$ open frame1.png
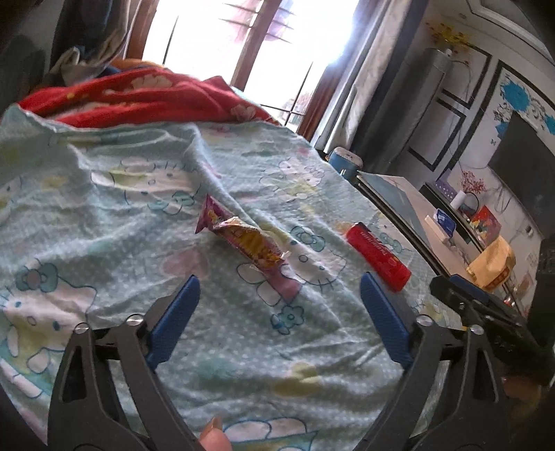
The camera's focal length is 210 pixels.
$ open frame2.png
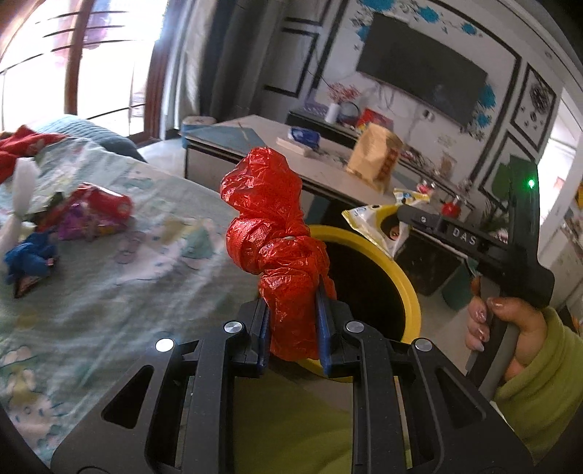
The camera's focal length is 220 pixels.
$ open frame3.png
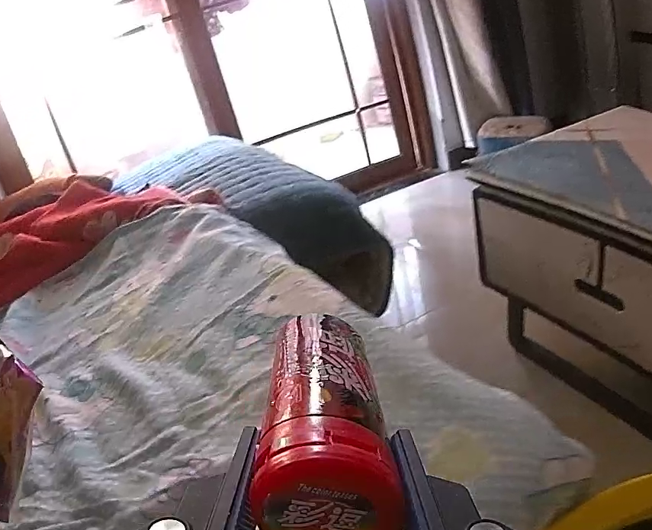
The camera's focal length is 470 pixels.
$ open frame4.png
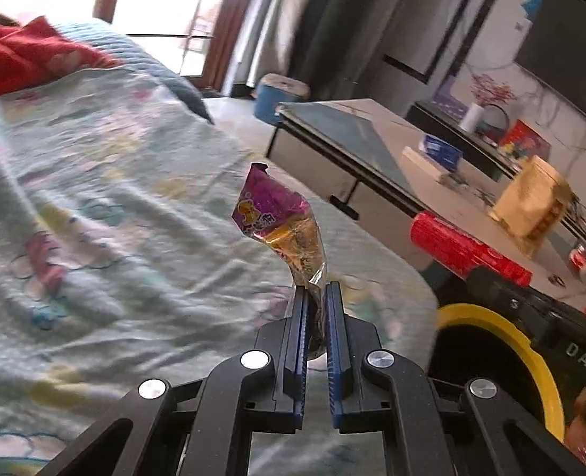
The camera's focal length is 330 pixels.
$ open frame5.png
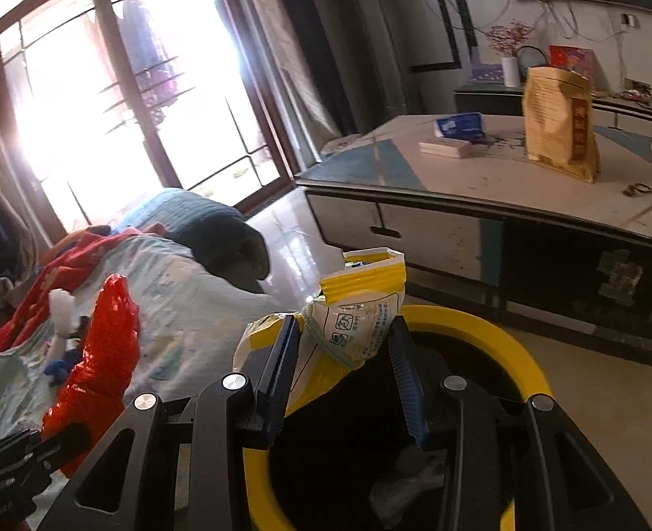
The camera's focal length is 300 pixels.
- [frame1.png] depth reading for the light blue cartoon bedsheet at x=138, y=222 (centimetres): 15.2
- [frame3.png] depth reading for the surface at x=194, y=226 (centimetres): 51.8
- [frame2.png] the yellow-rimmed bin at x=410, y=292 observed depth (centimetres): 34.0
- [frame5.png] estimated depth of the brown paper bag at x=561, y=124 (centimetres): 44.3
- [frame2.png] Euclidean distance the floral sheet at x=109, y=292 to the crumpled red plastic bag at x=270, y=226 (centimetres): 15.2
